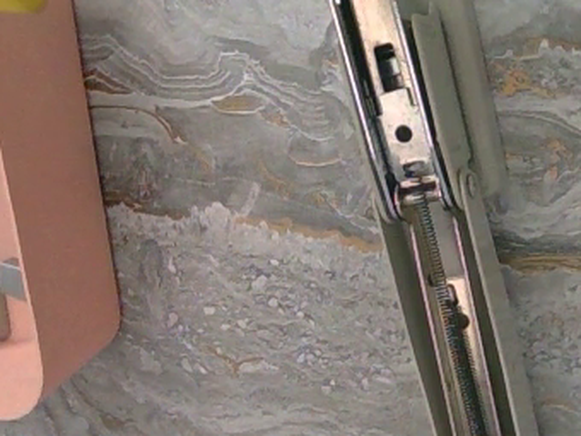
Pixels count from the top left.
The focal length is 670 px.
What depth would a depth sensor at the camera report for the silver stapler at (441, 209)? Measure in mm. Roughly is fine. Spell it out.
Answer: one hundred fifty-seven millimetres
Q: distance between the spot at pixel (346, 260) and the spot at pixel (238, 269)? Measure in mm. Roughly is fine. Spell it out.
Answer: thirty-eight millimetres
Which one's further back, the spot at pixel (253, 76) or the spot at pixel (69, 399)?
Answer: the spot at pixel (69, 399)
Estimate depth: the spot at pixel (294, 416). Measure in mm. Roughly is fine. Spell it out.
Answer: two hundred twenty millimetres
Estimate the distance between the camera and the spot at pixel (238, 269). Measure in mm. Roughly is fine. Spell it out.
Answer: two hundred seventeen millimetres
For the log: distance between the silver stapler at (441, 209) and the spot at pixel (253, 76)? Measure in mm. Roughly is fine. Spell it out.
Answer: seventy-four millimetres
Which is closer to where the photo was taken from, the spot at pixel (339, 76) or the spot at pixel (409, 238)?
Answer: the spot at pixel (409, 238)
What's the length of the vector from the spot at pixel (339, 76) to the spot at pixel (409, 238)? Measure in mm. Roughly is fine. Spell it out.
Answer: fifty-four millimetres
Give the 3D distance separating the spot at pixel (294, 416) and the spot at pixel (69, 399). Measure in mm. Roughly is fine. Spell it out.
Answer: ninety-seven millimetres
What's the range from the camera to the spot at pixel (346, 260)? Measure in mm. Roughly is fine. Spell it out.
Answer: two hundred millimetres
